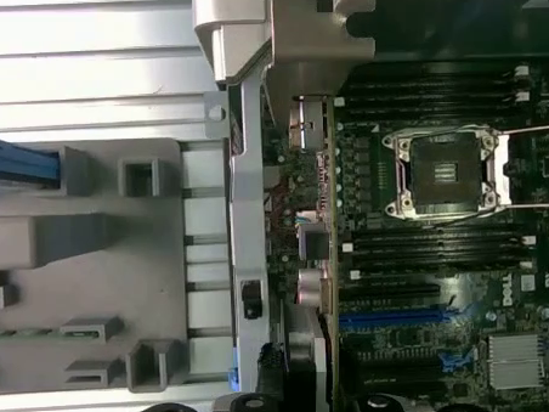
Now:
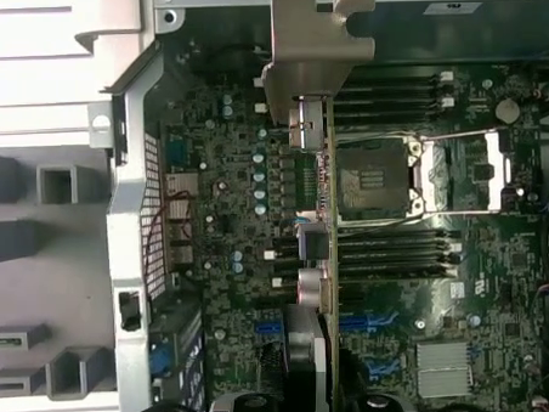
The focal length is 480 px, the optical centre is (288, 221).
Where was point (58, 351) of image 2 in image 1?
[134, 344]
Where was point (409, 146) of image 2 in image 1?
[483, 140]
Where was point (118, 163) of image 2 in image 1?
[233, 153]
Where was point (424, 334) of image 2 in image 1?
[495, 327]
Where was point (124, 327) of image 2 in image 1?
[246, 315]
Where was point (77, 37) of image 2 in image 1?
[197, 27]
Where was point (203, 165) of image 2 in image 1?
[281, 159]
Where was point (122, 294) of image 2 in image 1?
[244, 283]
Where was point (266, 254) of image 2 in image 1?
[344, 247]
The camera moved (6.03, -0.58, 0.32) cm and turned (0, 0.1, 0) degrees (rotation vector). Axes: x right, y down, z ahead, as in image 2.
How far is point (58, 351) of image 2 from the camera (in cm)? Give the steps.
In image 1: (134, 344)
Lens distortion: small
With the camera's turn undone = (134, 344) rotated by (0, -0.1, 0) degrees = (133, 344)
Parallax in x = 133 - 58 = 75 px
Pixels from centre = 133 - 288 = -155 px
Depth = (focal length · move right - pixels from centre · move ahead) / parallax = (480 · 6.03 - (-155) · 0.32) / 75 = (2894.4 - (-49.6)) / 75 = 2944 / 75 = 39.3 cm
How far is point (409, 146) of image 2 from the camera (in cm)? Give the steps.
In image 1: (483, 140)
Lens distortion: small
With the camera's turn undone = (483, 140) rotated by (0, -0.1, 0) degrees = (482, 140)
Parallax in x = 482 - 409 = 73 px
Pixels from centre = 482 - 288 = 194 px
Depth = (focal length · move right - pixels from centre · move ahead) / parallax = (480 · 6.03 - 194 · 0.32) / 73 = (2894.4 - 62.08) / 73 = 2832.32 / 73 = 38.8 cm
